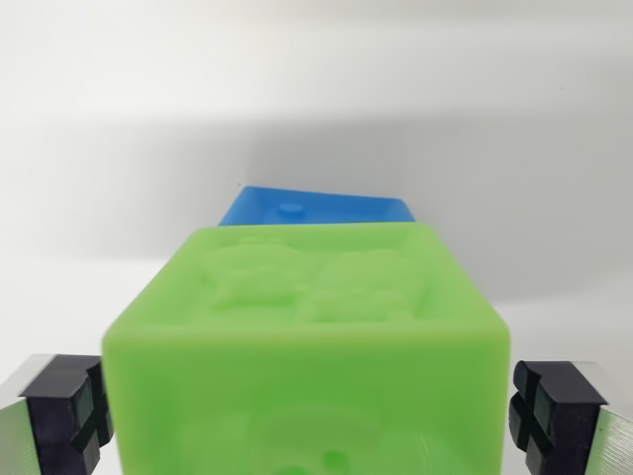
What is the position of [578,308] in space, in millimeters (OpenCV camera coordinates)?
(88, 24, 175)

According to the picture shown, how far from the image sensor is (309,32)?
0.150 metres

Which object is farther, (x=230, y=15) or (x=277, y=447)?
(x=230, y=15)

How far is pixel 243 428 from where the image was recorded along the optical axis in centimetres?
7.2

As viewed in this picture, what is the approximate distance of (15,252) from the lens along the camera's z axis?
172 millimetres

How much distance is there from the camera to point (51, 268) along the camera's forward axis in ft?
0.569

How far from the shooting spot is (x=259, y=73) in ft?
0.505

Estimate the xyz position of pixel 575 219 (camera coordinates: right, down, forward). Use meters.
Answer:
(0.082, -0.007, 0.166)

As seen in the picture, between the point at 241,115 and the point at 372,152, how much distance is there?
0.141ft

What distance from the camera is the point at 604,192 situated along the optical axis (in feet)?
0.536

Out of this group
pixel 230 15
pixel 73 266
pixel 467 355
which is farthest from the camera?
pixel 73 266

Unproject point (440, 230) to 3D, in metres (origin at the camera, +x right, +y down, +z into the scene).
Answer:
(0.039, -0.003, 0.168)

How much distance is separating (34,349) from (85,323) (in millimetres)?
23

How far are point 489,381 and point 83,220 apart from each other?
0.475 ft

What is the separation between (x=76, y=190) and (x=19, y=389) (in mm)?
91

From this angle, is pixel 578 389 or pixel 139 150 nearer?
pixel 578 389

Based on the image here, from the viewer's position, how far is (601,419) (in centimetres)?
8.8

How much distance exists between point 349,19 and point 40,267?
131mm

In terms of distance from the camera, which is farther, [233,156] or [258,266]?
[233,156]

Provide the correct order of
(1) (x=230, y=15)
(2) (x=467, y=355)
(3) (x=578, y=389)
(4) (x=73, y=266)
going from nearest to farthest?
(2) (x=467, y=355) < (3) (x=578, y=389) < (1) (x=230, y=15) < (4) (x=73, y=266)

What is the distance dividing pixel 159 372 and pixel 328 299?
2.6 cm

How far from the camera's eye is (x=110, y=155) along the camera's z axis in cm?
16.2

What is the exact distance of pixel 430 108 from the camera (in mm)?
156
